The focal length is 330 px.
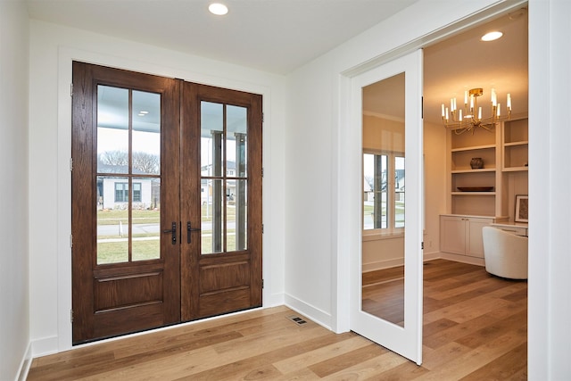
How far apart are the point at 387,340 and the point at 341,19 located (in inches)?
106

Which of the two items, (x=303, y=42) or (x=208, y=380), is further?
(x=303, y=42)

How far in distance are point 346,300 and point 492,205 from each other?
195 inches

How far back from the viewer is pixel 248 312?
3648 millimetres

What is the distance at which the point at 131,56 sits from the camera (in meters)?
3.09

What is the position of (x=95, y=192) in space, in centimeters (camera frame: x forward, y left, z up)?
(293, 169, -2)

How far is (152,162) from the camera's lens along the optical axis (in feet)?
10.5

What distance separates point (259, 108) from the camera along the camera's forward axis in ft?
12.5

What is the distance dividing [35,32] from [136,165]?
4.26 ft

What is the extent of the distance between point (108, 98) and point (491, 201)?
22.5 feet

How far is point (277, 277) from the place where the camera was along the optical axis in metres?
3.93

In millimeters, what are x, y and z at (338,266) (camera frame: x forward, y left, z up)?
(3156, -507, -724)

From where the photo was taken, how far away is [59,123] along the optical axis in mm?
2773

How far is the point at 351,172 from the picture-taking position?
3.16 m

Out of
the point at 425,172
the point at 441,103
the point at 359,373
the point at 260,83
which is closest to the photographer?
the point at 359,373

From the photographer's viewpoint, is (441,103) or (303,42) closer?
(303,42)

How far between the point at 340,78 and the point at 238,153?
4.42 ft

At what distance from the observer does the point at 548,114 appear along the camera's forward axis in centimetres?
172

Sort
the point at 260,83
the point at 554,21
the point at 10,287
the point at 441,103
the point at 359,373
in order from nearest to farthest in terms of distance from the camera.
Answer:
the point at 554,21 → the point at 10,287 → the point at 359,373 → the point at 260,83 → the point at 441,103

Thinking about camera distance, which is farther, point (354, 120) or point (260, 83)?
point (260, 83)

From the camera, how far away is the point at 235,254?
144 inches

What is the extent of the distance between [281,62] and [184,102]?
44.2 inches

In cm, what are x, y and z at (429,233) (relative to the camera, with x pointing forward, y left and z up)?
(672, -293, -87)
